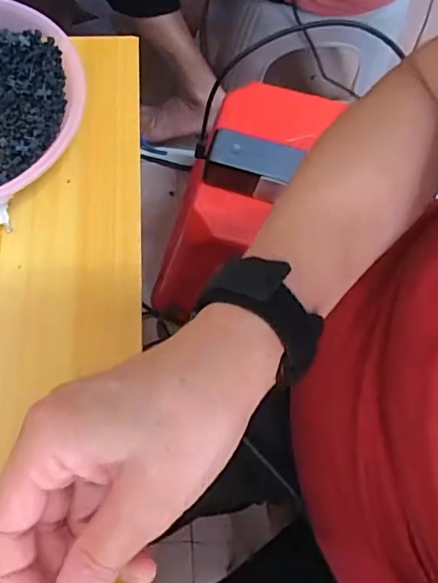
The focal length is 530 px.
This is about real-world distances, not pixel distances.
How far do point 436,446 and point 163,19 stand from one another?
2.407 ft

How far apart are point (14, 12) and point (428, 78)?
0.298m

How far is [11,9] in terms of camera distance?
0.369 m

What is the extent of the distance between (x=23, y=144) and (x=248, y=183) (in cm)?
34.5

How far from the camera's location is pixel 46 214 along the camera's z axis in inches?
14.02

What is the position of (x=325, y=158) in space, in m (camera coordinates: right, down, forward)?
(0.055, -0.071, 0.283)

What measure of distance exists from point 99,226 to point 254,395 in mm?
192

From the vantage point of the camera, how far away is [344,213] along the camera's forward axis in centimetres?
26.7

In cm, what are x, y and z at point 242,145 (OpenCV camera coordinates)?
(2.5, -17.0, 60.3)

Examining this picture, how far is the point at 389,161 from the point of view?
282 millimetres

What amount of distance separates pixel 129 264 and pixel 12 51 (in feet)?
0.643

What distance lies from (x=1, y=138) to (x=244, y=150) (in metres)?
0.314

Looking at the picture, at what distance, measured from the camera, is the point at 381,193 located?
27.6 centimetres

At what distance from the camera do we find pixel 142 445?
201 millimetres

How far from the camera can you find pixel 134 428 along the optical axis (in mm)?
202

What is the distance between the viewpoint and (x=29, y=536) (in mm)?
220

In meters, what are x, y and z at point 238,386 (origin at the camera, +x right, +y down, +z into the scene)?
(0.006, 0.034, 0.212)

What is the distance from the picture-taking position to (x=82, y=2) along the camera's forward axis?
1021mm
